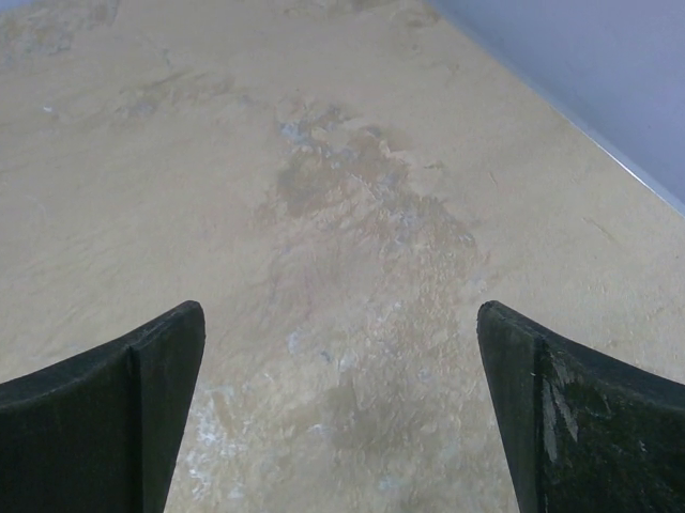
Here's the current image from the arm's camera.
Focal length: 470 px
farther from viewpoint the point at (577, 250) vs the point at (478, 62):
The point at (478, 62)
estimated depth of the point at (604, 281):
23.5 cm
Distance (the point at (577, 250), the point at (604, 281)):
2.1 cm
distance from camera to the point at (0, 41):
35.6 cm
